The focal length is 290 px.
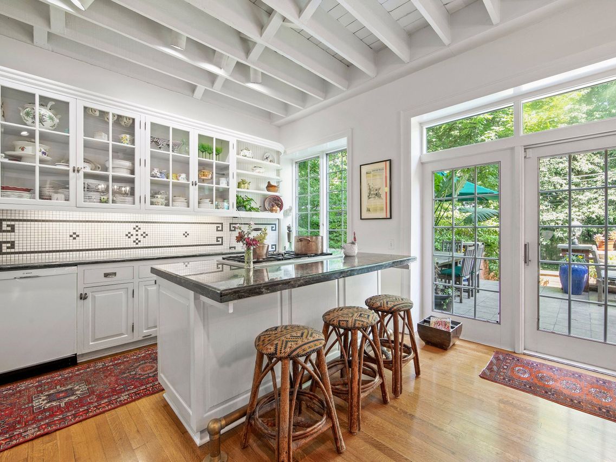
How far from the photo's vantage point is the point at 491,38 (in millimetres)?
2481

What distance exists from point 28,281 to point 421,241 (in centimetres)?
361

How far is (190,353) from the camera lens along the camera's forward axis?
61.9 inches

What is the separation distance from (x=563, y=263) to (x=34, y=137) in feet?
15.9

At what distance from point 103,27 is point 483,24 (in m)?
3.34

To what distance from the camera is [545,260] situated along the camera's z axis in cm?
249

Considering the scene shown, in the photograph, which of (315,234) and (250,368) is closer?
(250,368)

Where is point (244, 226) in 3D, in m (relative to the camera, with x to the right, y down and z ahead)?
(-0.97, -0.07, 4.47)

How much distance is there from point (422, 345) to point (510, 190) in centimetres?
174

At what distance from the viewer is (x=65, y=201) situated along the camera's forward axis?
2804mm

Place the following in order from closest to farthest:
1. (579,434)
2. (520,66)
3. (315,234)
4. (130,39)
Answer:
(579,434)
(520,66)
(130,39)
(315,234)

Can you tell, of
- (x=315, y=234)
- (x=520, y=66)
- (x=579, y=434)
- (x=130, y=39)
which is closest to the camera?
(x=579, y=434)

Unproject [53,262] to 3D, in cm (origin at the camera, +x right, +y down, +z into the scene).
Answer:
(-213, 27, 251)

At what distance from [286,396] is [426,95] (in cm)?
305

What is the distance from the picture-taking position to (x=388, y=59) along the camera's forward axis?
10.2ft

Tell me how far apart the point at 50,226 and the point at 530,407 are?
14.2 ft

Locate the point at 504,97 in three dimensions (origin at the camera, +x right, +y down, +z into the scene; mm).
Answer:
(1862, -1256, 2617)

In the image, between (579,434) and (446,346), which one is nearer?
(579,434)

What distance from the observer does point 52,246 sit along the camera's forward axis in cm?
297

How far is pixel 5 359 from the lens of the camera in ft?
7.55

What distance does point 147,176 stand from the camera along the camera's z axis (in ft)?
10.7

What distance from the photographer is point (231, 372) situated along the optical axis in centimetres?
171

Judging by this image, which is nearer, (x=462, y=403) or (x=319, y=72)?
(x=462, y=403)
